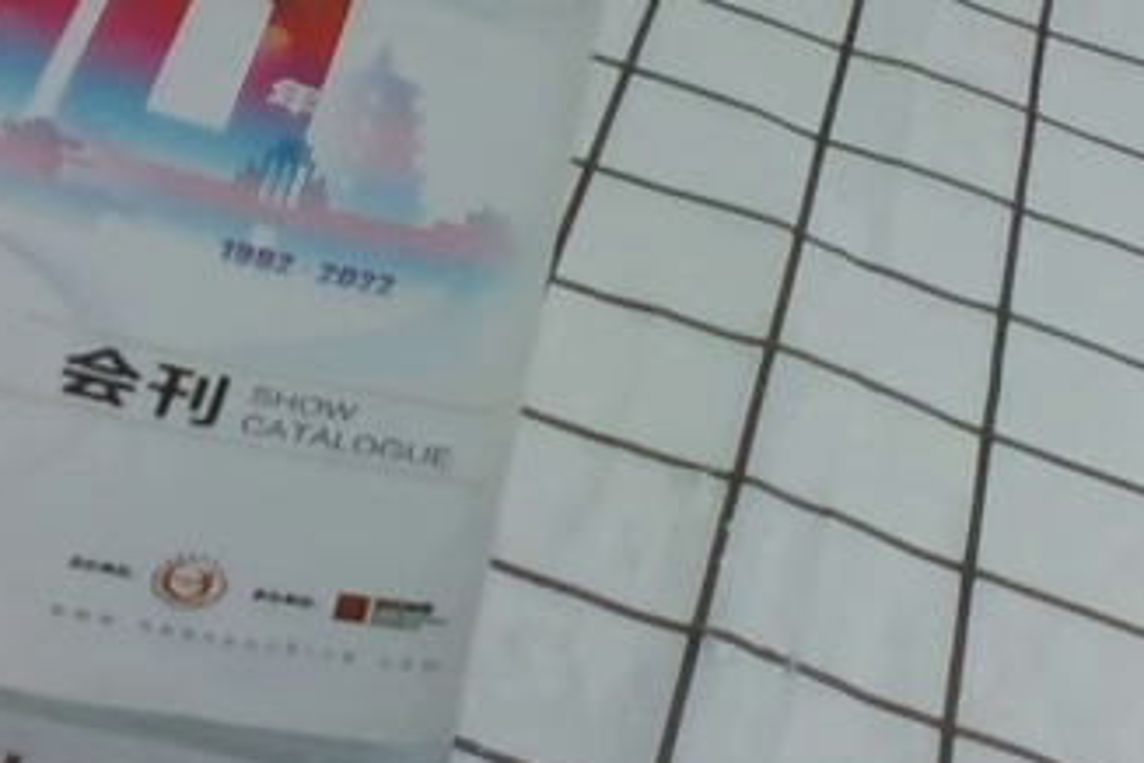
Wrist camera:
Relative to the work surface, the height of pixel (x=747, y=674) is 0 centimeters.
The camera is 29 centimeters above the work surface.
